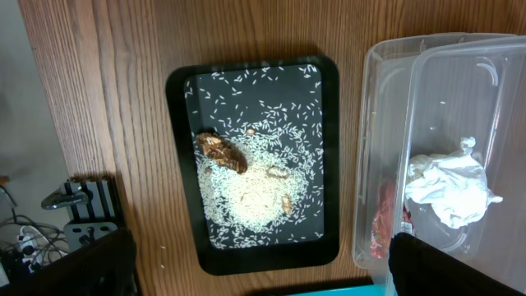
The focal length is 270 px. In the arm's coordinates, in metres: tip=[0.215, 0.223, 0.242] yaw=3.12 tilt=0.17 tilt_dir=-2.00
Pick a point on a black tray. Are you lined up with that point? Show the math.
Black tray: pixel (313, 252)
Spot straight below the gripper: (250, 117)
Offset right in the picture ~ 0.091 m
Offset up in the picture ~ -0.202 m
Picture right, in the arm's axes = (cos(yaw), sin(yaw)) = (cos(3.12), sin(3.12)) = (-1.000, 0.022)
Picture up, in the arm's axes = (-sin(yaw), cos(yaw)) = (-0.022, -1.000)
Move = offset right * picture right + offset up * picture up = 0.091 * (-1.000, 0.022) + (-0.202) * (-0.022, -1.000) = (-0.087, 0.204) m
New position = tip + move = (0.215, 0.223) + (-0.087, 0.204) = (0.128, 0.427) m
Distance to move = sqrt((-0.087)**2 + 0.204**2) = 0.222 m
Lined up (within 0.02 m)? 0.222 >= 0.02, so no
